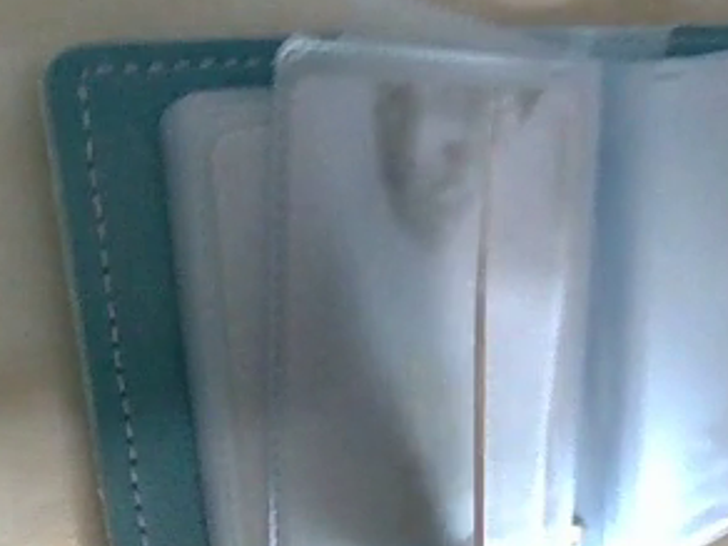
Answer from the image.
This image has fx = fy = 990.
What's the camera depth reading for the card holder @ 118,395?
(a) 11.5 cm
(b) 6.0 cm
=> a
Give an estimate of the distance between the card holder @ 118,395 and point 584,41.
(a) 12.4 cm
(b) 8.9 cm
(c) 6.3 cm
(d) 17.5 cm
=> b
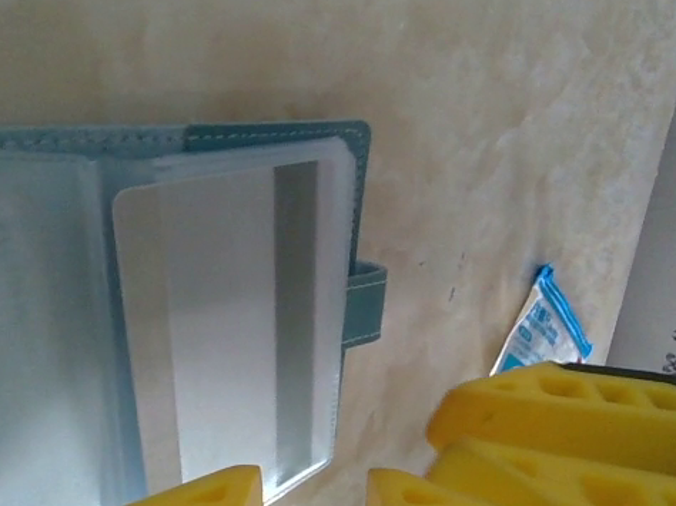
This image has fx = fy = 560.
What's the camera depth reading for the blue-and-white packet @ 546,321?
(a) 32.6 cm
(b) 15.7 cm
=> a
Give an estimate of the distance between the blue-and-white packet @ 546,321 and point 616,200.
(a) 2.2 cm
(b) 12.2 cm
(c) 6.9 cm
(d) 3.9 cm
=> b
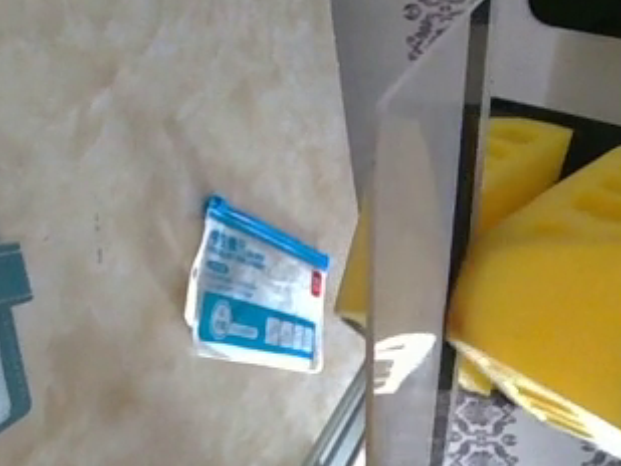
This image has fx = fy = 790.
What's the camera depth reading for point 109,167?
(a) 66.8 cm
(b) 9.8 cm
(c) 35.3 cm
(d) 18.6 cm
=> c
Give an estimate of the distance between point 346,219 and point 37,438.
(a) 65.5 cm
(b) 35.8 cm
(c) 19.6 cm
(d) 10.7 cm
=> b
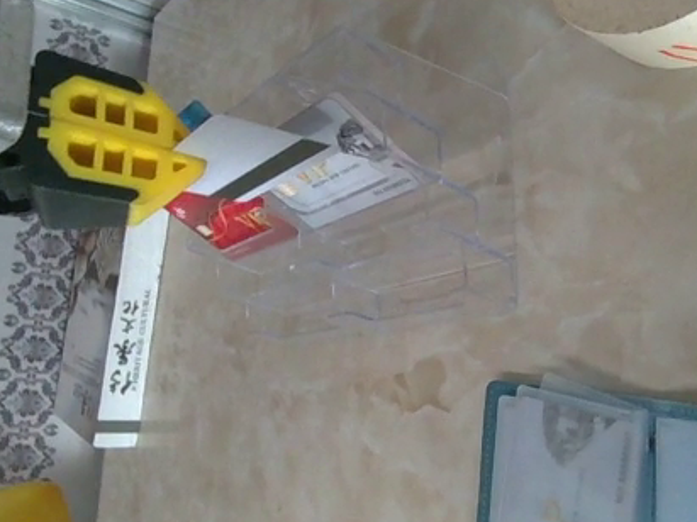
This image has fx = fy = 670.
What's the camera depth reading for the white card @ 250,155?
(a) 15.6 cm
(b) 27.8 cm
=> b
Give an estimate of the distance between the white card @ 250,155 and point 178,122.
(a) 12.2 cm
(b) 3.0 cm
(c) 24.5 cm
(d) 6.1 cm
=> b
